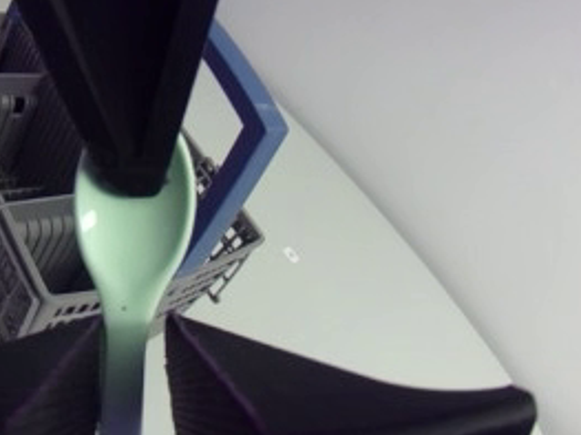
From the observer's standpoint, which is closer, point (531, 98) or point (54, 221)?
point (54, 221)

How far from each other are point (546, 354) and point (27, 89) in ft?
2.515

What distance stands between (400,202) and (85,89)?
701mm

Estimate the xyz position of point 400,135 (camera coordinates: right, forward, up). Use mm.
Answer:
(167, 728, 116)

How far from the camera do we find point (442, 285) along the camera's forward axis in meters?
0.752

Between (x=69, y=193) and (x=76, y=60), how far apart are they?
0.773 feet

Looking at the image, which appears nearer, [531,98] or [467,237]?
[531,98]

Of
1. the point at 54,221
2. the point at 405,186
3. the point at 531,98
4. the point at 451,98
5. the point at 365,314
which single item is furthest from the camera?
the point at 405,186

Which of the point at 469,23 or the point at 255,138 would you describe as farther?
the point at 469,23

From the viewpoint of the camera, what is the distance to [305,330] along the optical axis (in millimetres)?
465

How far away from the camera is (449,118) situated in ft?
2.261

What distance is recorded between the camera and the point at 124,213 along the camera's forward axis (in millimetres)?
101

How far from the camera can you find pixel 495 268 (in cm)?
70.8

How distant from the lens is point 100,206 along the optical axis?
99 millimetres

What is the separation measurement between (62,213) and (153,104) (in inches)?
6.94

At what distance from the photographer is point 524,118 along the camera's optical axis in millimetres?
640

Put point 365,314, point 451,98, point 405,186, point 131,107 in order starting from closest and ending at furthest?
1. point 131,107
2. point 365,314
3. point 451,98
4. point 405,186

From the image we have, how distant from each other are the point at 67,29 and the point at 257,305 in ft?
1.257

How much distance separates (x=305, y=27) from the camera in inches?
29.38

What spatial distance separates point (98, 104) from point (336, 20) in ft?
2.304

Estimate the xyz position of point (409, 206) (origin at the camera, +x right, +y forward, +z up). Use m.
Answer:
(0.182, 0.748, 0.015)

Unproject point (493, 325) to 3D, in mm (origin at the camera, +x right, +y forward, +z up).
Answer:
(324, 726, -164)

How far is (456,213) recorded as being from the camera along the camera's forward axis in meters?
0.719
